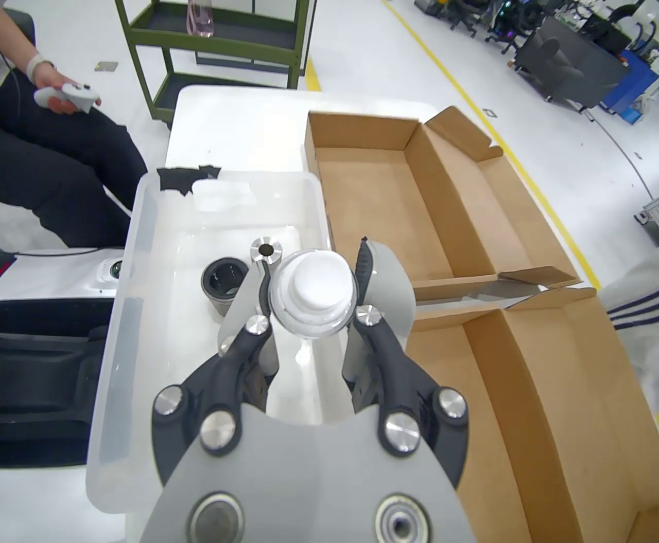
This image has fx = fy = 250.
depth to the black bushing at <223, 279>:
283 mm
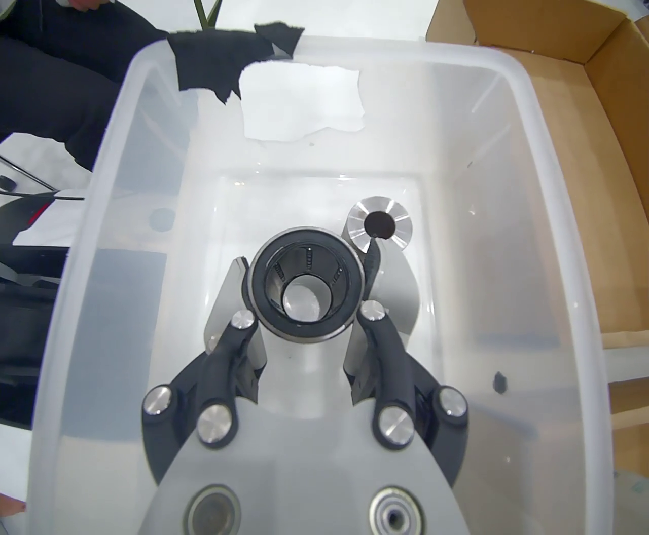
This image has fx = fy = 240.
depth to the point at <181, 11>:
1139 mm
